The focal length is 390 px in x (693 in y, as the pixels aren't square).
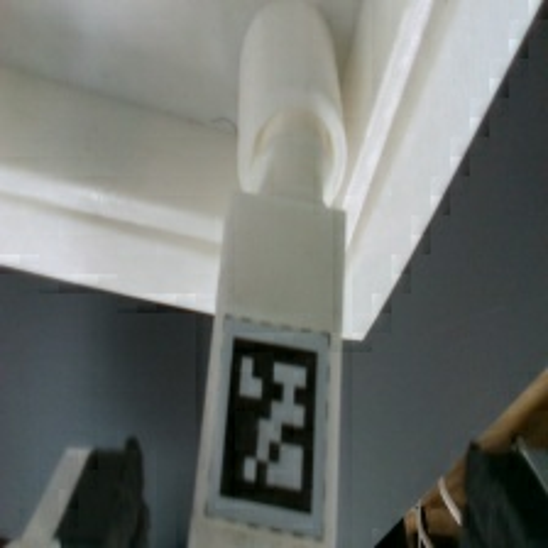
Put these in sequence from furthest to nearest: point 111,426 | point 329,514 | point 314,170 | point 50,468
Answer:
point 50,468 > point 111,426 > point 314,170 > point 329,514

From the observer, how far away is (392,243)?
0.447 feet

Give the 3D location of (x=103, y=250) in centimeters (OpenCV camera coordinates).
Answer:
(-5.8, -0.4, 13.0)

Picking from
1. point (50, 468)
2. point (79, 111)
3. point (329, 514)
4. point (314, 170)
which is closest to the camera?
point (329, 514)

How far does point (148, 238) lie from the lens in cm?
12.8

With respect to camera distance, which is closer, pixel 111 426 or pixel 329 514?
pixel 329 514

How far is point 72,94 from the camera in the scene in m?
0.128

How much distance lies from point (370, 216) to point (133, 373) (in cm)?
15.6

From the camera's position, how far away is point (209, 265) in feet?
0.443

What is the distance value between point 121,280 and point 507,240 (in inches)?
6.73

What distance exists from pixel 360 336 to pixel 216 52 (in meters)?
0.087

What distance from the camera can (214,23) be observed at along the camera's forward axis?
0.405 ft

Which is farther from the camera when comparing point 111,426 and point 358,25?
point 111,426

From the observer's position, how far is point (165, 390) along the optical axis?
23.5 centimetres

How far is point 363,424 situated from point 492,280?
0.104 m

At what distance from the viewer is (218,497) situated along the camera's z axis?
0.082m

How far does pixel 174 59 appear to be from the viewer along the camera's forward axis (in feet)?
0.421

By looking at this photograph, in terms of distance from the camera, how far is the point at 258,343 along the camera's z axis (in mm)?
89

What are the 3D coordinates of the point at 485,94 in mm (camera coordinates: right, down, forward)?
(58, -27, 108)

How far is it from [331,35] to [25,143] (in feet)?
0.316

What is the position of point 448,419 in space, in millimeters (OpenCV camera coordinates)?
(119, 59, 269)

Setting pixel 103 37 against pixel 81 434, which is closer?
pixel 103 37

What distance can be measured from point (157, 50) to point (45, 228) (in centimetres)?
4.8
